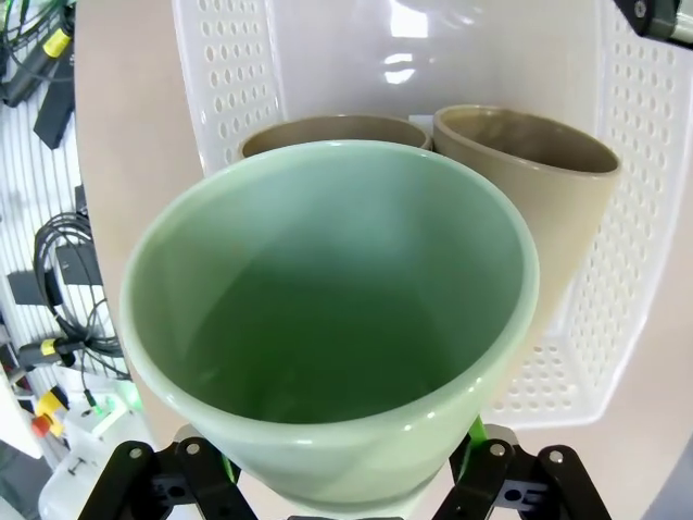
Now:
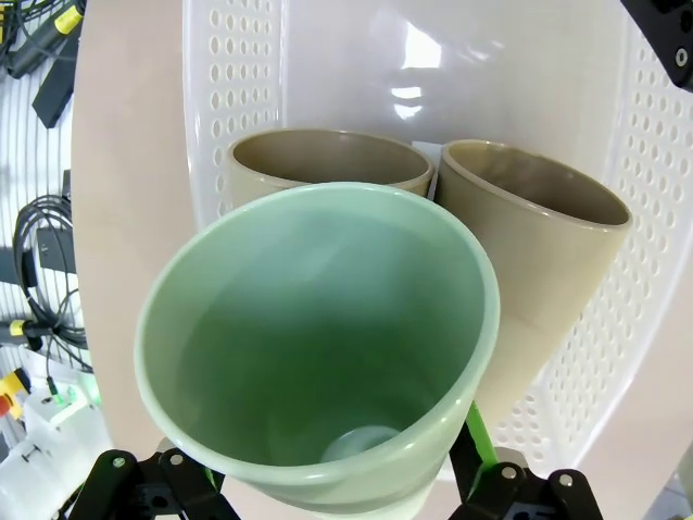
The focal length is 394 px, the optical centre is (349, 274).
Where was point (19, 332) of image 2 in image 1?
[50, 351]
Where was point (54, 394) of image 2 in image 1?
[93, 405]
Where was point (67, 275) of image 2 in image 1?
[92, 288]
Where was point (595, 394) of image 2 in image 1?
[613, 337]
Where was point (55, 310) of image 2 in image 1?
[84, 324]
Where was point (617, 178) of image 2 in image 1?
[608, 128]
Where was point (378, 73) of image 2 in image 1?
[368, 54]
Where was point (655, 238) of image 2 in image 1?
[650, 181]
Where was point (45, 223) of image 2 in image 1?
[62, 241]
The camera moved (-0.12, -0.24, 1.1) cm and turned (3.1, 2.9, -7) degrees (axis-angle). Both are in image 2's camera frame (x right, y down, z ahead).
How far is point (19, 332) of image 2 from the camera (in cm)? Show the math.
Match in image 1: (50, 351)
Lens distortion: too large to triangulate
Depth by eye ≈ 49.0 cm
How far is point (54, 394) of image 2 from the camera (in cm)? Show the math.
Match in image 1: (93, 405)
Lens distortion: too large to triangulate
Depth by eye ≈ 50.4 cm
